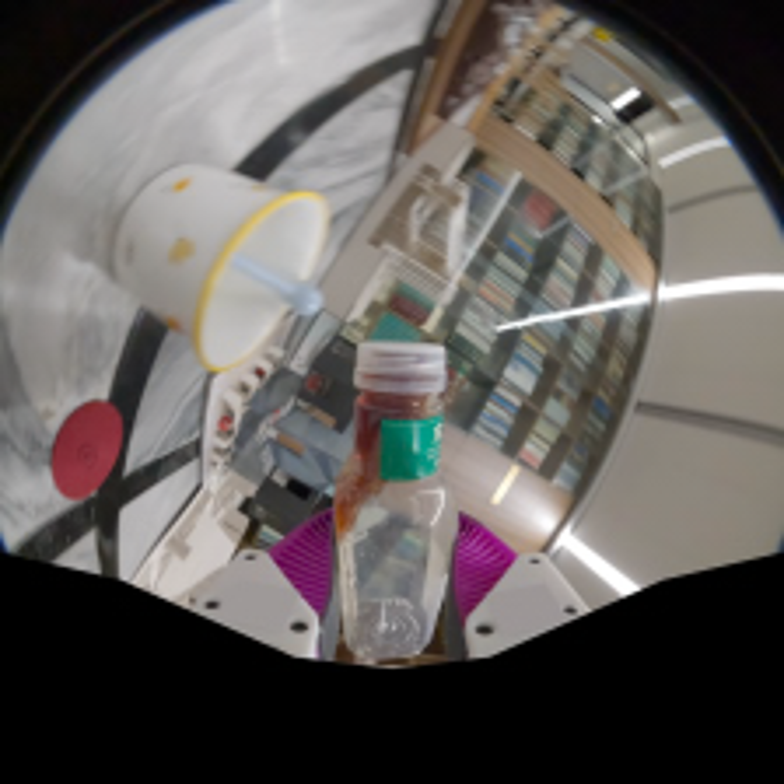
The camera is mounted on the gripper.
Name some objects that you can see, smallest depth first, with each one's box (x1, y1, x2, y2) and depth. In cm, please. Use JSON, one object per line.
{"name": "white cup", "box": [116, 164, 329, 371], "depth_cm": 8.7}
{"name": "bookshelf", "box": [430, 150, 648, 494], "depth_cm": 227.8}

